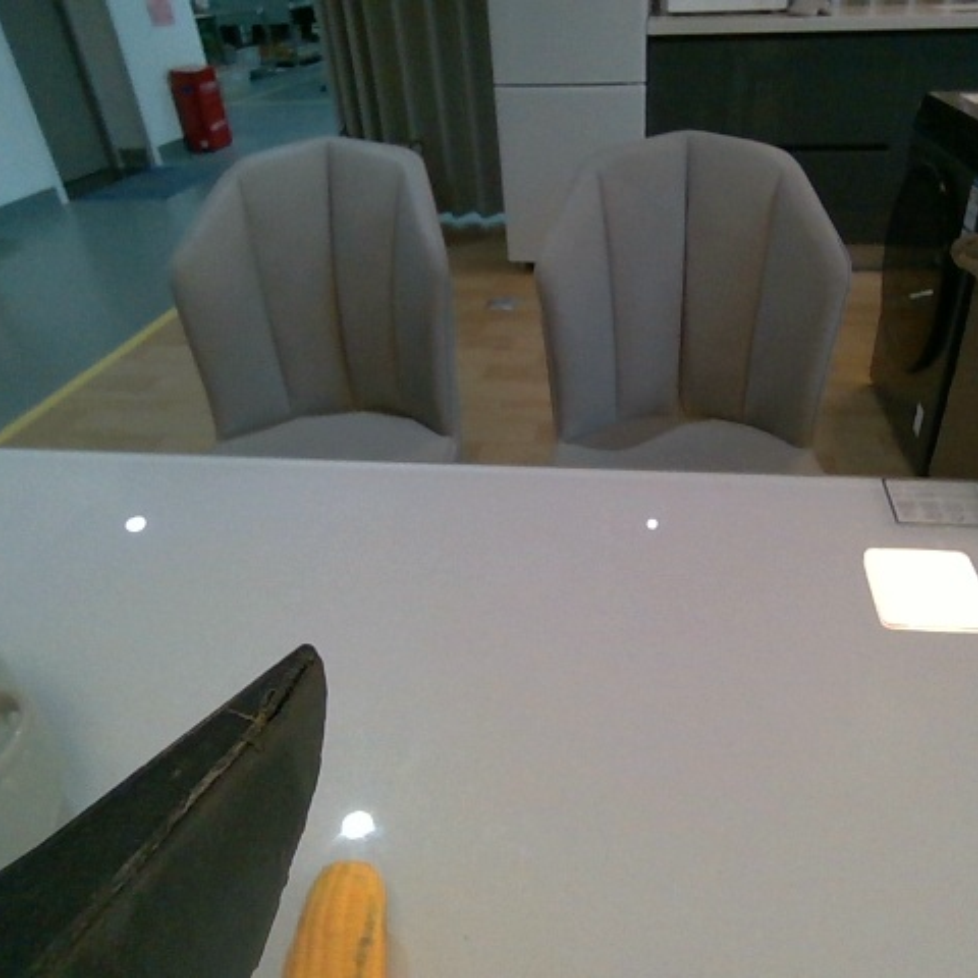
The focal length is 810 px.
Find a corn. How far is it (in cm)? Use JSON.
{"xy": [341, 924], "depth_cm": 37.7}
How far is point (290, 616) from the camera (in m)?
0.64
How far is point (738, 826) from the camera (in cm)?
47.8
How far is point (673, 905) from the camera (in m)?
0.43
